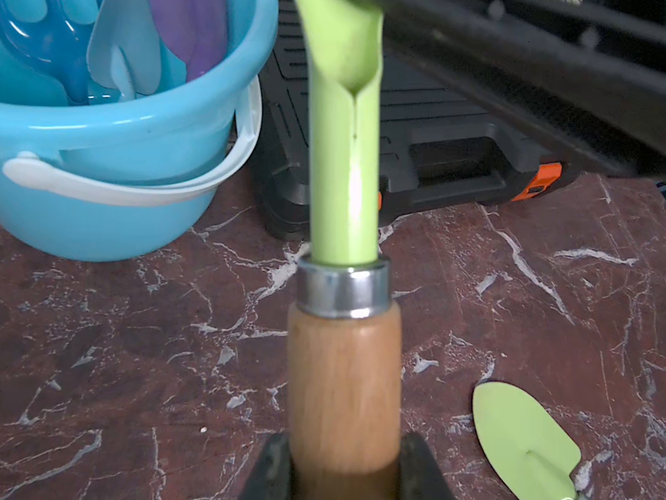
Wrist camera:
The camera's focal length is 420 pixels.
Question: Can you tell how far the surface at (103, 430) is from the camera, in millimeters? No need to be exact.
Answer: 282 mm

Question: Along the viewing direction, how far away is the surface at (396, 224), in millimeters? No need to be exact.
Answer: 420 mm

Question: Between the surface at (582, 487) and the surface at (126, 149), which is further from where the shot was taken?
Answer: The surface at (582, 487)

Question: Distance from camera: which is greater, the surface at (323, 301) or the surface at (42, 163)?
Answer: The surface at (42, 163)

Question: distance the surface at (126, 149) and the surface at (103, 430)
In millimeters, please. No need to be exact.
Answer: 182 mm

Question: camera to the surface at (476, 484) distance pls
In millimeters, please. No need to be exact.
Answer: 336 mm

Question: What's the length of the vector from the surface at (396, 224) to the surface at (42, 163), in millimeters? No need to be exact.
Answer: 312 mm

